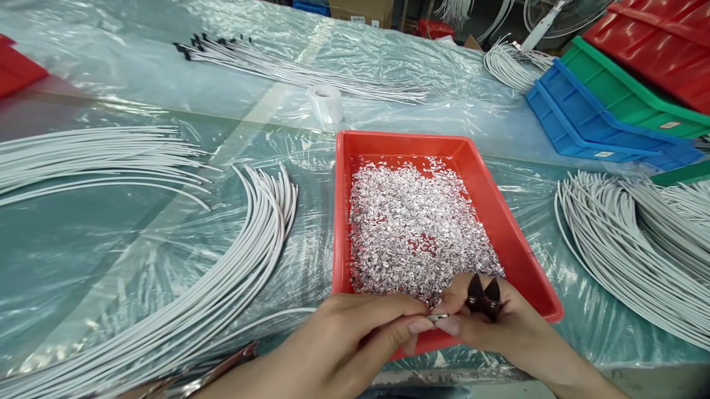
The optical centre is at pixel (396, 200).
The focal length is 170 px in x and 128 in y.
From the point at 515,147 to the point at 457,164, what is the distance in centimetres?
20.9

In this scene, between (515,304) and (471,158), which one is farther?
(471,158)

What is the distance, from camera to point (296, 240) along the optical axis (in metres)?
0.239

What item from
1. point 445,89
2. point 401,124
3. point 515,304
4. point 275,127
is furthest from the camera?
point 445,89

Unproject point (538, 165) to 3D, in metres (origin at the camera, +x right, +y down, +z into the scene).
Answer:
(0.338, -0.112, 0.414)

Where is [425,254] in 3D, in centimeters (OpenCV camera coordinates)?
(4.2, 10.4, 25.4)

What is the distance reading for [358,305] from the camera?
11.3 centimetres

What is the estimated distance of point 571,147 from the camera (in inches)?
16.85

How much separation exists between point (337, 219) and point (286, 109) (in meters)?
0.370

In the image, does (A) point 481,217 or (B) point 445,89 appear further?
(B) point 445,89

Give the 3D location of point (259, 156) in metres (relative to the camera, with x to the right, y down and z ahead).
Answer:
(-0.238, -0.102, 0.300)

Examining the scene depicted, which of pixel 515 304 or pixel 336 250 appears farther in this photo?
pixel 336 250

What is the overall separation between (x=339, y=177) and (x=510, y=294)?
241mm

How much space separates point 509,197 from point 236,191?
47.9 cm

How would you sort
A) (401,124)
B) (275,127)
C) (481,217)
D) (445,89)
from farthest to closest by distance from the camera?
(445,89) → (401,124) → (275,127) → (481,217)

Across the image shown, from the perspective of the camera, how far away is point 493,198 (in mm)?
277

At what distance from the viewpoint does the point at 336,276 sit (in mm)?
176

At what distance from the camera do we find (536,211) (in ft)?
1.105

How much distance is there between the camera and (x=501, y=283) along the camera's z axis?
14.3 cm

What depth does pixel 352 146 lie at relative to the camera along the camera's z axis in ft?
1.029

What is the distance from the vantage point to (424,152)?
36.2 centimetres

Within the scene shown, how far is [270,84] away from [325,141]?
0.856ft

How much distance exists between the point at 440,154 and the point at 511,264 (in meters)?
0.288
